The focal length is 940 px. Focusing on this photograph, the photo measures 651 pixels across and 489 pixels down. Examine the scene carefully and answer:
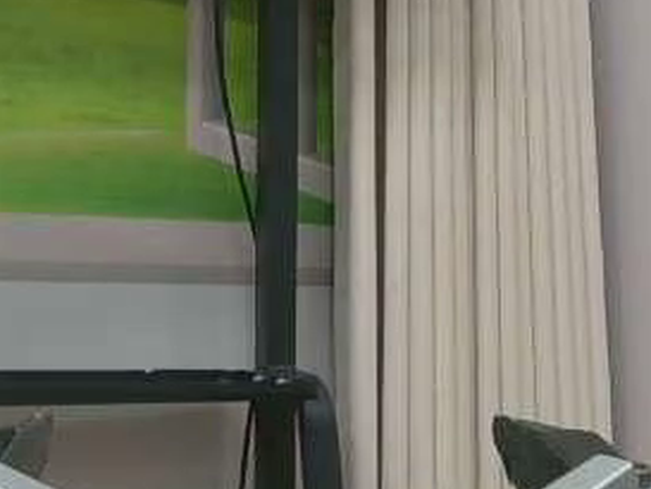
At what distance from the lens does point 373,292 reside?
3.851 feet

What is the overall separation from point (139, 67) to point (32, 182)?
0.207 metres

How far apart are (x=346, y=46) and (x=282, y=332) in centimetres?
38.0

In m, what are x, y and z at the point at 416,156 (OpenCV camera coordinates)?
(0.113, -0.112, 1.195)

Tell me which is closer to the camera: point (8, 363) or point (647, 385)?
point (8, 363)

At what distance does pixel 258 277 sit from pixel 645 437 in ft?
1.780

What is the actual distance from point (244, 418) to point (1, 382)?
0.422 meters

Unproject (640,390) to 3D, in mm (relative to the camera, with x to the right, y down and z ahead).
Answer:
(407, 189, 1265)

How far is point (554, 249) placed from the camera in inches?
49.43

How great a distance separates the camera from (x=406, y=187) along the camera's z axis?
1188 mm

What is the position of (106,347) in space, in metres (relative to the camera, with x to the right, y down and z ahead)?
(-0.279, 0.131, 1.170)

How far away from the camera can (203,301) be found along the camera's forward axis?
4.008 feet

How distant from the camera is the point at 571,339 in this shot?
4.122ft

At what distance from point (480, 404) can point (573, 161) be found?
34.8cm

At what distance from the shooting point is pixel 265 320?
114.0cm

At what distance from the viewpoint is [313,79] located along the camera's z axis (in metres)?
1.293

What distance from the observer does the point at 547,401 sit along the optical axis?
1.234 meters

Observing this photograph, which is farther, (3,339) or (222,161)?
(222,161)

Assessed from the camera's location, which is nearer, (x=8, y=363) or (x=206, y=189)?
(x=8, y=363)

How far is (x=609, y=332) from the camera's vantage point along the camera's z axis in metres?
1.318

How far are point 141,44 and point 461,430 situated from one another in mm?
644
